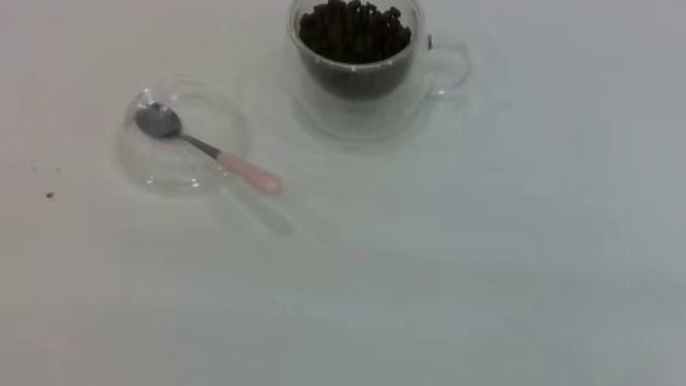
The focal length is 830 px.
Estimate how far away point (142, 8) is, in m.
0.620
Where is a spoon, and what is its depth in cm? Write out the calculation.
Pixel: (156, 119)
Edges: (139, 111), (280, 182)
Size in pixels = √((280 − 139)² + (182 − 111)²) = 158 px
Actual size ≈ 10.9 cm
Depth = focal length × actual size / size in pixels = 830 × 10.9 / 158 = 57.3 cm
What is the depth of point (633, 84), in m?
0.620
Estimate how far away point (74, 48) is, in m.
0.597
